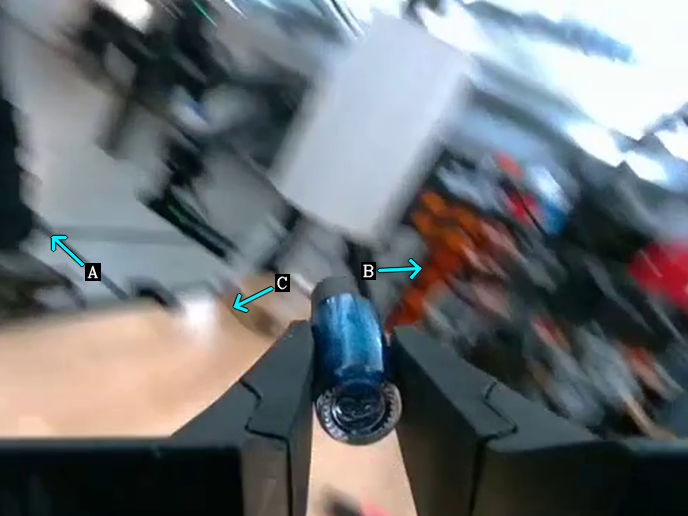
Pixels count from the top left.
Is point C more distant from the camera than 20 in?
Yes
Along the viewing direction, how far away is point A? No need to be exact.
92 in
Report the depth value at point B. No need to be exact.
106 in
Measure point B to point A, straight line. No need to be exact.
78 in
